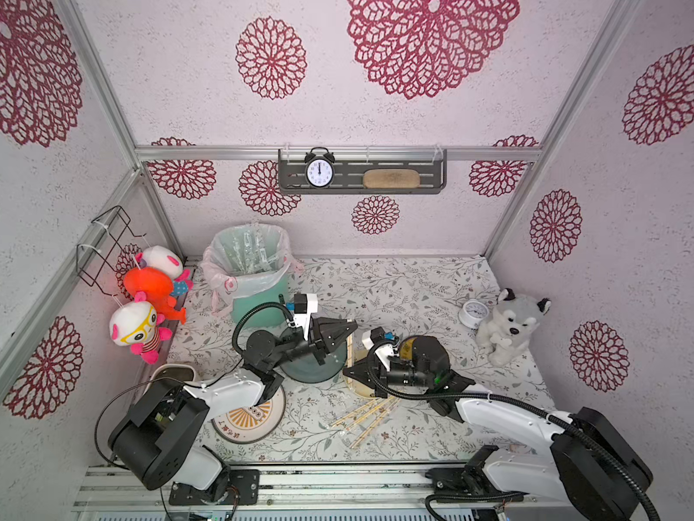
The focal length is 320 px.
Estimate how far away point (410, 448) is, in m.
0.814
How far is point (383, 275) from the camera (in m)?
1.191
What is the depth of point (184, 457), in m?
0.469
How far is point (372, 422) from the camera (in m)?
0.852
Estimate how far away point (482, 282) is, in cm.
116.5
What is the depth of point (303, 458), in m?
0.799
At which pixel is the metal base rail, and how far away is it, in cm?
(469, 485), 68.0 cm
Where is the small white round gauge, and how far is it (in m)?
(473, 312), 1.031 m
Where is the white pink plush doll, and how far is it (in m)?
(182, 279), 1.044 m
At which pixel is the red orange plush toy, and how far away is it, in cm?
(164, 302), 98.2 cm
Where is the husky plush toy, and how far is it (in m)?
(507, 332), 0.856 m
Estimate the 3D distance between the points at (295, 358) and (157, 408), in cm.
27.2
